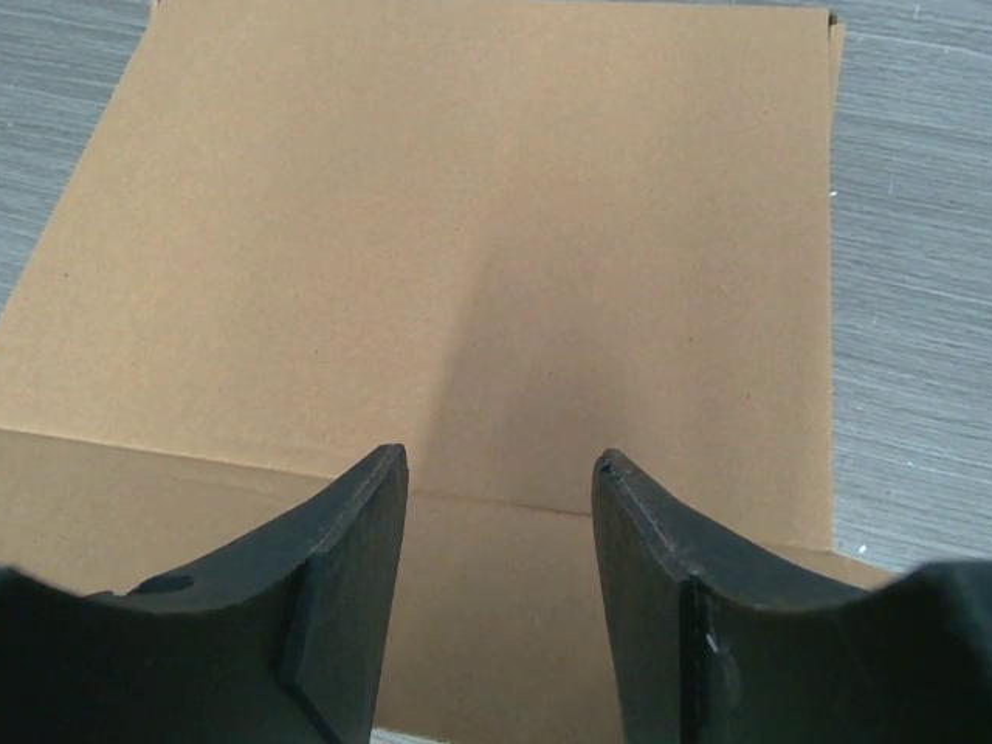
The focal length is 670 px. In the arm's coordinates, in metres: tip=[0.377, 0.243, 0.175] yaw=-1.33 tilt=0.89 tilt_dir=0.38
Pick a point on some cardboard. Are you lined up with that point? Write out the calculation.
Cardboard: pixel (440, 225)
Where the gripper would land if it went straight down: (515, 449)
Gap right in the picture ≈ -0.028 m
Gap up in the picture ≈ 0.067 m
Picture right, in the arm's axes = (cos(yaw), sin(yaw)) = (cos(-1.33), sin(-1.33)) = (0.238, -0.971)
Picture up, in the arm's axes = (-sin(yaw), cos(yaw)) = (0.971, 0.238)
Move = gap right * picture right + gap up * picture up = -0.028 * (0.238, -0.971) + 0.067 * (0.971, 0.238) = (0.058, 0.043) m
New position = tip + move = (0.377, 0.243) + (0.058, 0.043) = (0.435, 0.286) m
Distance to move = sqrt(0.058^2 + 0.043^2) = 0.072 m
Lined up (within 0.02 m)? 0.072 >= 0.02, so no
